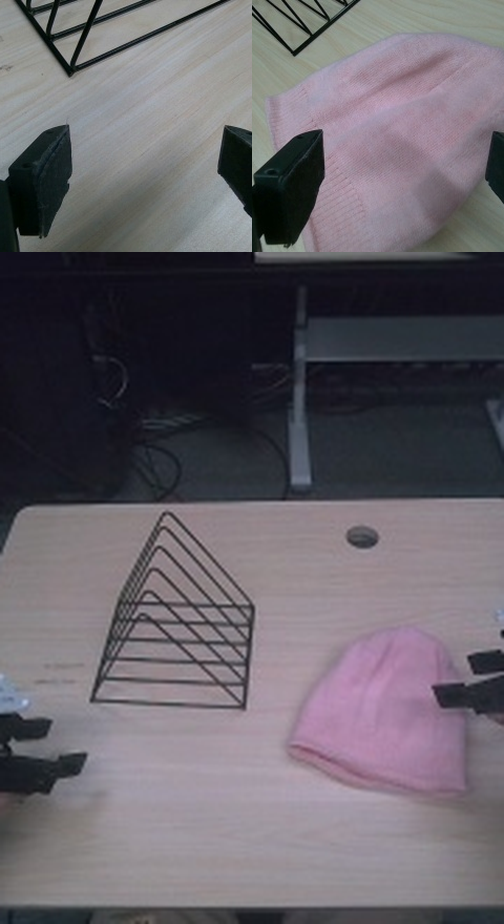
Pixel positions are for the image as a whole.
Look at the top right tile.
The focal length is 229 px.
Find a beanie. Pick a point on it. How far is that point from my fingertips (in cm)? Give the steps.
Where the fingertips would meet: at (401, 139), depth ~ 11.2 cm
Beanie: at (397, 131), depth ~ 17.7 cm
Forward = object depth - fingertip depth = 17.7 - 11.2 = 6.5 cm
Right of the fingertips ~ 0.2 cm
Down from the fingertips ~ -0.2 cm
Straight-line distance = sqrt(forward**2 + right**2 + down**2) = sqrt(6.5**2 + 0.2**2 + (-0.2)**2) = 6.5 cm
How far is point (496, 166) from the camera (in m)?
0.09
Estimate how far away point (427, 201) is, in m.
0.15
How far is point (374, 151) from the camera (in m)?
0.18
